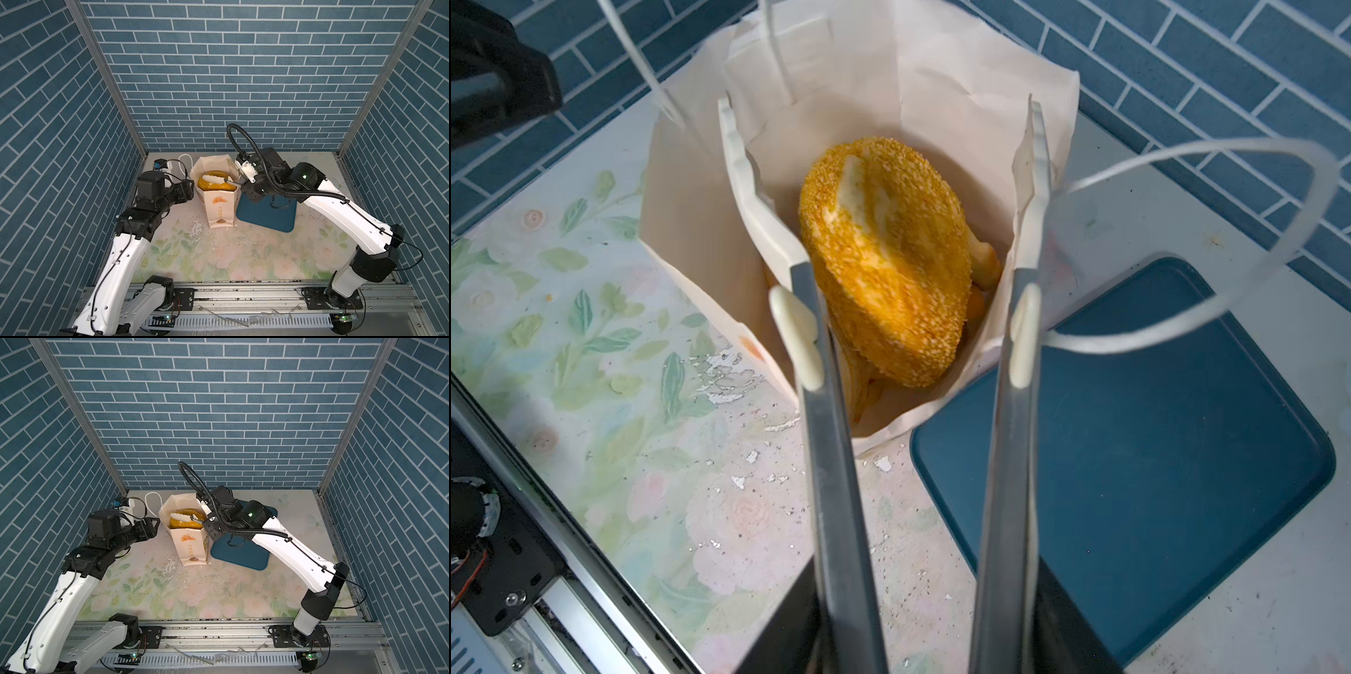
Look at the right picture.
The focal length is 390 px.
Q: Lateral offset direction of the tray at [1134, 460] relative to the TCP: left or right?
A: right
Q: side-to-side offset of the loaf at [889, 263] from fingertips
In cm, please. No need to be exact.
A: 1 cm left
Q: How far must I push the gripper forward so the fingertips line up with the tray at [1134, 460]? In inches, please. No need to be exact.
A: 10 in
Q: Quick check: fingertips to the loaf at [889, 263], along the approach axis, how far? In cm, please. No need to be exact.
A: 12 cm
